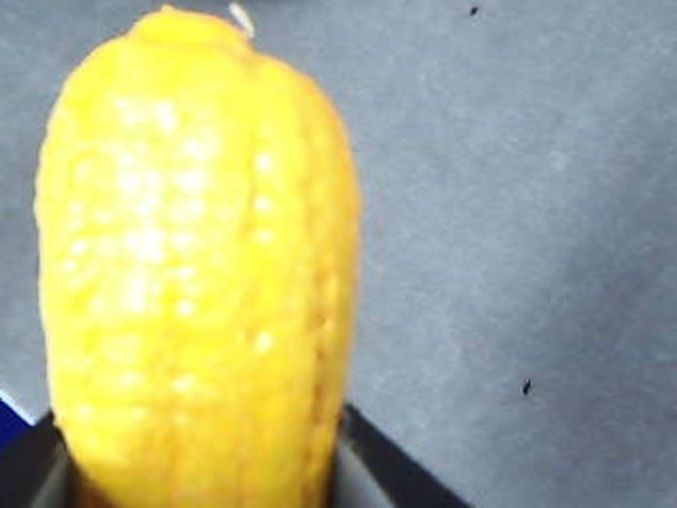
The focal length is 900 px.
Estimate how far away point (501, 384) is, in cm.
35.5
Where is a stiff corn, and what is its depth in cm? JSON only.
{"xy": [197, 374], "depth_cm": 10.4}
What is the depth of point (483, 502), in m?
0.34
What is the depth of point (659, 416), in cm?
34.7
